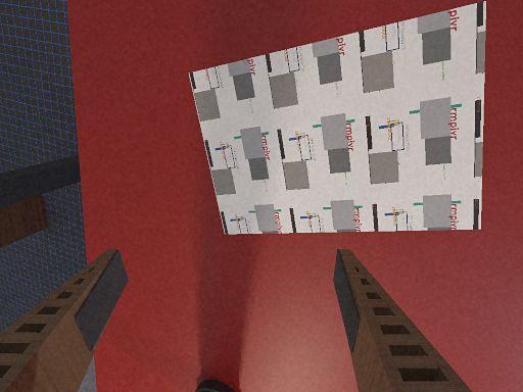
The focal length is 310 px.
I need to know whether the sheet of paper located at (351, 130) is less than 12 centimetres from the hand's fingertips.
nope
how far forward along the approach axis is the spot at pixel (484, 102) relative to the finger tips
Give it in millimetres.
About 203 millimetres along the axis.
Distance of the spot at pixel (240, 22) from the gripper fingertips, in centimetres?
Looks like 30.1 centimetres.
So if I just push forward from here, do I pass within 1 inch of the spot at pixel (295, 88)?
nope
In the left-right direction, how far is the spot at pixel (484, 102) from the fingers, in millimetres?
214 millimetres to the right, approximately.
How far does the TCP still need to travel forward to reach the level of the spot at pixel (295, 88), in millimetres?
I'd say 259 millimetres.
